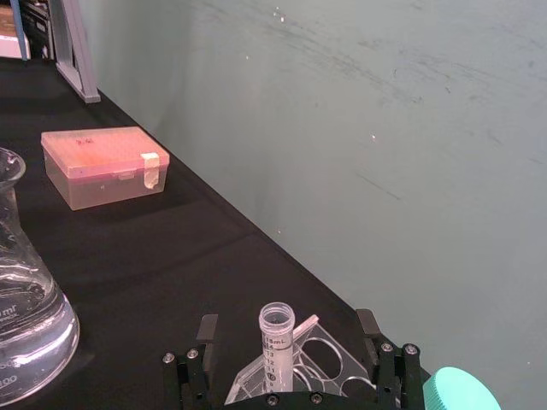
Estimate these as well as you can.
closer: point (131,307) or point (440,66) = point (131,307)
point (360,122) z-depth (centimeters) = 68.2
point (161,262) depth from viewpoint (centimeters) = 34.1
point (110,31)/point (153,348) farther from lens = point (110,31)
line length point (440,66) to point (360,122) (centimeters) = 17.4
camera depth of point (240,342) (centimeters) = 29.1
